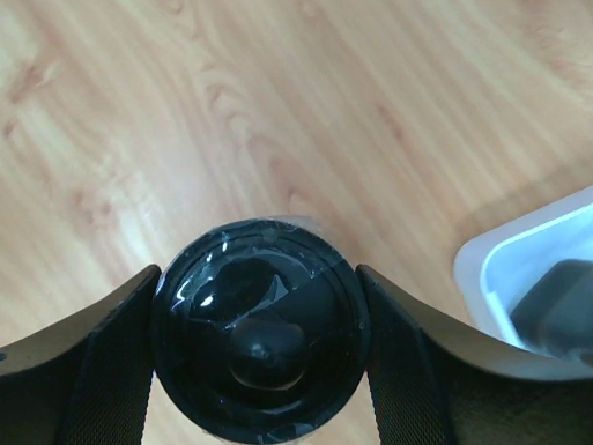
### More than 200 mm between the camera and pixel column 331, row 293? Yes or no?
No.

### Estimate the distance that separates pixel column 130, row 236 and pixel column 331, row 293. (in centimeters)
16.9 cm.

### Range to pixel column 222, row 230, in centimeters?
12.6 cm.

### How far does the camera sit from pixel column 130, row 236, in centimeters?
25.6 cm.

